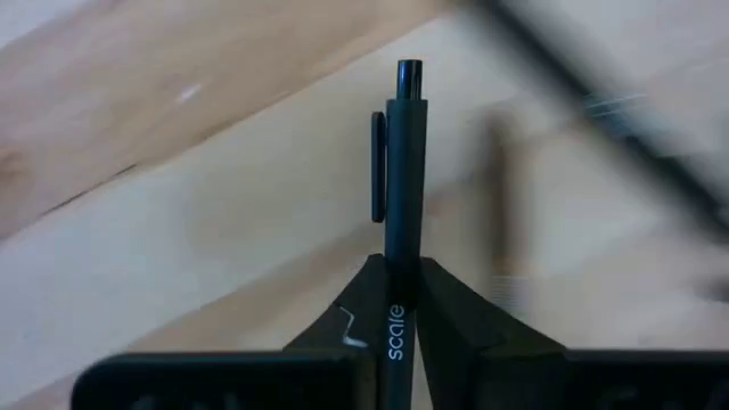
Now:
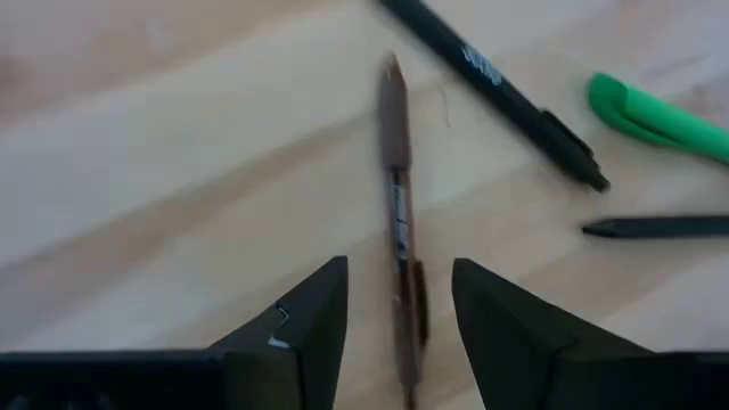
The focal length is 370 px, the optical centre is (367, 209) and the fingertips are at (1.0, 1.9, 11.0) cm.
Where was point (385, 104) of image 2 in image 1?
[487, 169]
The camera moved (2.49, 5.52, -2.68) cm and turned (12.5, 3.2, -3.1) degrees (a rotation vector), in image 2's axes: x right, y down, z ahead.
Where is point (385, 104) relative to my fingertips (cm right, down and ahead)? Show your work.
In image 1: (487, 169)
Lens distortion: small
Without the rotation = (487, 169) rotated by (-12.5, -3.2, 3.1) degrees = (464, 256)
Disparity in y = 256 − 104 = 152 px
Pixels from centre = 256 − 209 = 47 px
Depth = (focal length × move down − pixels from centre × move ahead) ÷ disparity = (370 × 5.52 − 47 × (-2.68)) ÷ 152 = (2042.4 − (-125.96)) ÷ 152 = 2168.36 ÷ 152 = 14.3 cm
Right of the camera = (x − centre x) × depth ÷ focal length = (385 − 367) × 14.3 ÷ 370 = 0.7 cm
Down from the camera = (y − centre y) × depth ÷ focal length = (104 − 209) × 14.3 ÷ 370 = -4.1 cm
From the fingertips = (right, down, depth) − fingertips = (0.7, -4.1, 14.3) − (1.0, 1.9, 11.0) = (-0.3, -6.0, 3.3) cm
Between the fingers? no
